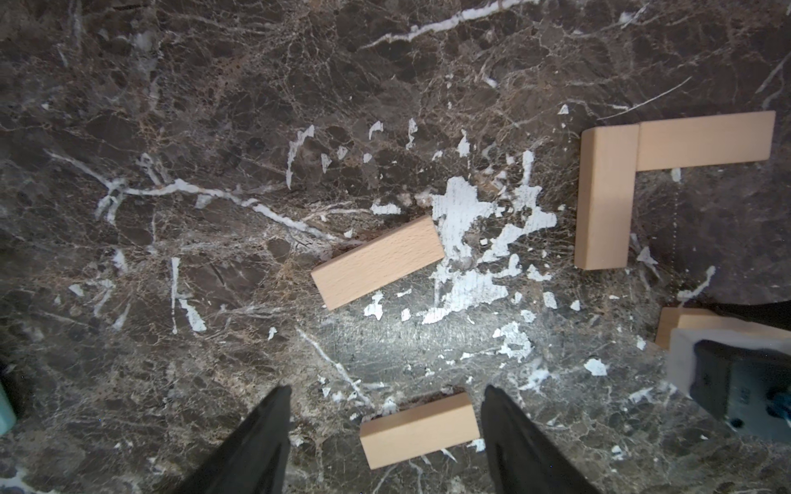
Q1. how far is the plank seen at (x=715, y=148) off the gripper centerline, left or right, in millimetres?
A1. right by 216 millimetres

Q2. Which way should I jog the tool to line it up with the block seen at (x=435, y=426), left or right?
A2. right

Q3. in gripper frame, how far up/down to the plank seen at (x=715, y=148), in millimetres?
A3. up by 61 millimetres

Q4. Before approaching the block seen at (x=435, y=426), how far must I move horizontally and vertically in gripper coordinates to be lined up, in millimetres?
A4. right by 37 millimetres, down by 122 millimetres

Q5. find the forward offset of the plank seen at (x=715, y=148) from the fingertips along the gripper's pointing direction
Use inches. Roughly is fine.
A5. 5 inches

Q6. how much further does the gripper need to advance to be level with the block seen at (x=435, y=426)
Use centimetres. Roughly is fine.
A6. 7 centimetres

